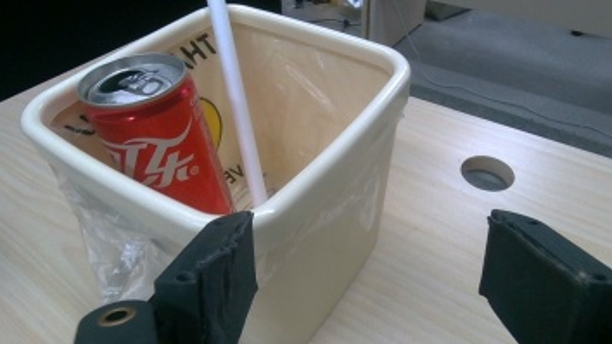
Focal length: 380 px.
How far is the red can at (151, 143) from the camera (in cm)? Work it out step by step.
Real size: about 5.1 cm
Edges: (112, 157), (205, 125)
Size in pixels = sqrt((205 - 112)^2 + (157 - 125)^2) = 98 px
Depth = focal length * real size / size in pixels = 380 * 5.1 / 98 = 19.8 cm
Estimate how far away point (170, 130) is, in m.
0.193
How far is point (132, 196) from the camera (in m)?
0.145
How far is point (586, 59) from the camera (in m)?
1.769
